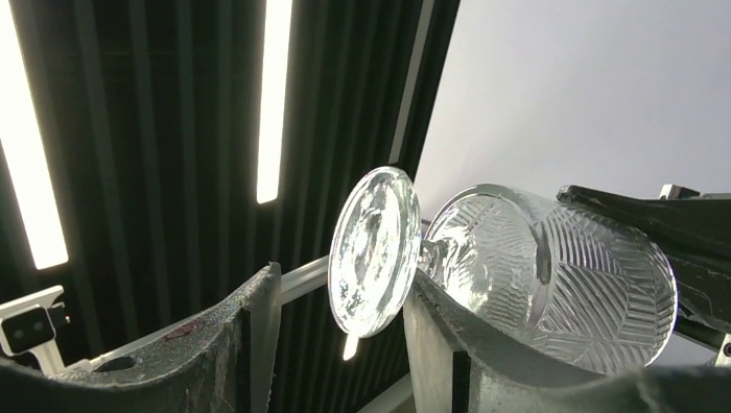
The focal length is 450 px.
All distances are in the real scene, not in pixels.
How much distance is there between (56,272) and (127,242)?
26.2 cm

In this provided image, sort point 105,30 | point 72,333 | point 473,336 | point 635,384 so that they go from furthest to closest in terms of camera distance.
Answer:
point 72,333
point 105,30
point 473,336
point 635,384

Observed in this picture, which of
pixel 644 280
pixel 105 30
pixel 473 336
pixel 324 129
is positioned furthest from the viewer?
pixel 324 129

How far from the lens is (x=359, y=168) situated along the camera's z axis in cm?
251.4

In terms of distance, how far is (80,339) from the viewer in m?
1.800

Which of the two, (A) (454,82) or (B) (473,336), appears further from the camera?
(A) (454,82)

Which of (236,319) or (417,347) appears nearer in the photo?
(236,319)

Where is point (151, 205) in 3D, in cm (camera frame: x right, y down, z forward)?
(-83.6, -0.2, 173.8)

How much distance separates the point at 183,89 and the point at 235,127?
29.6 cm

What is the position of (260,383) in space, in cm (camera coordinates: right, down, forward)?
(-2.6, 4.4, 11.0)

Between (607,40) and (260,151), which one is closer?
(607,40)

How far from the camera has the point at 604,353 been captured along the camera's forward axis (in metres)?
0.158

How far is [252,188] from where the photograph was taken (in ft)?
6.720

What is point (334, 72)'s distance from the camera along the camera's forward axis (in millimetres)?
2076

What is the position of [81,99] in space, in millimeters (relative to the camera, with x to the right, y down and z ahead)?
(-917, -346, 1425)

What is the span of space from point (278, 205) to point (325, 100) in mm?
556

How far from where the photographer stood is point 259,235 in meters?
2.207

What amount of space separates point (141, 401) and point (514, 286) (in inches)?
5.22

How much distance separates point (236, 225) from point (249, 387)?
207.5 cm

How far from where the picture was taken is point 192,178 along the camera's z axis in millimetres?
1804

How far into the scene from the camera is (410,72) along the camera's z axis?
2.445 m

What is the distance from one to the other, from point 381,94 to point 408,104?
0.250m

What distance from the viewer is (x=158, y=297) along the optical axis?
1.975 meters
